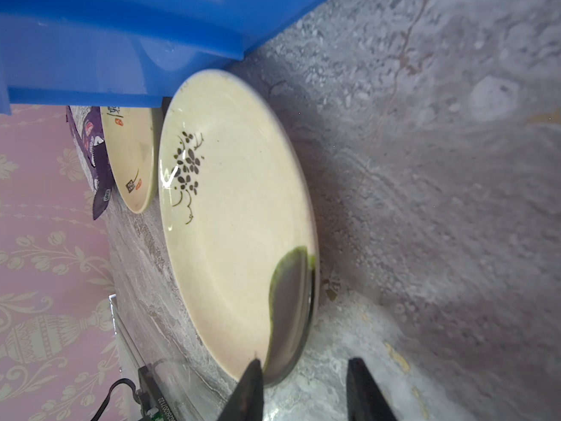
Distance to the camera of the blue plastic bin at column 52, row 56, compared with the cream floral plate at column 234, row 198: closer.
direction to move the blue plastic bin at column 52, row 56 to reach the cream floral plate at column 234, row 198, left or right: right
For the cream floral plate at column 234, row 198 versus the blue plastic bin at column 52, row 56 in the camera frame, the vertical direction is down.
